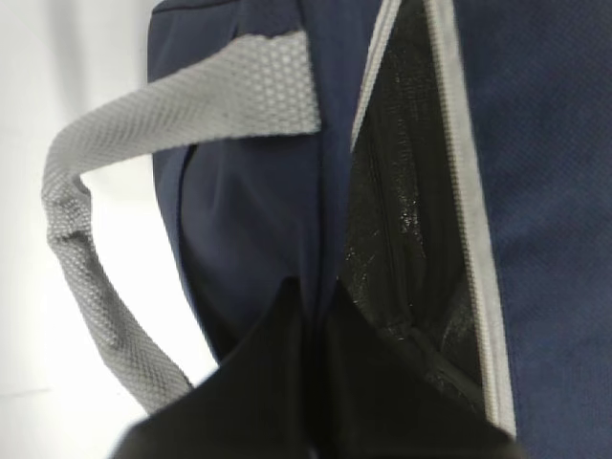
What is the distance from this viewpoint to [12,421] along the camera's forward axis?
0.32m

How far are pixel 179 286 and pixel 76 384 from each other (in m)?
0.10

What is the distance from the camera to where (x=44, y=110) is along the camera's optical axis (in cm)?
30.1

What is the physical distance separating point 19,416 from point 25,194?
153mm

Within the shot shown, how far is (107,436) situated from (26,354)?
8.1 centimetres

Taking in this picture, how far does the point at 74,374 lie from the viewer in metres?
0.33

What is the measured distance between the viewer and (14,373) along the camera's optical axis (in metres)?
0.32

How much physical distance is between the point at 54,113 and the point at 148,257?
110mm

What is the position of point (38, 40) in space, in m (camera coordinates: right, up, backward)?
(-0.166, 0.108, -0.295)

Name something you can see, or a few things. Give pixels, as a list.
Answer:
- grey strap handle [69, 203]

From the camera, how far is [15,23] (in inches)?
11.48

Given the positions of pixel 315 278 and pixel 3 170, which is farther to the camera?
pixel 3 170

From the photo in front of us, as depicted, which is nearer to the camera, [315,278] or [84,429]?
[315,278]

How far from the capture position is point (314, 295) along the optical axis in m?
0.10

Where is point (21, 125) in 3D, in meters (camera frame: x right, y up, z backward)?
(-0.180, 0.056, -0.300)

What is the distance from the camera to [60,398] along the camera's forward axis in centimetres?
32.7

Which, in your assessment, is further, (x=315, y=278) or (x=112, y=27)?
(x=112, y=27)

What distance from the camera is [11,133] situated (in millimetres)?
300
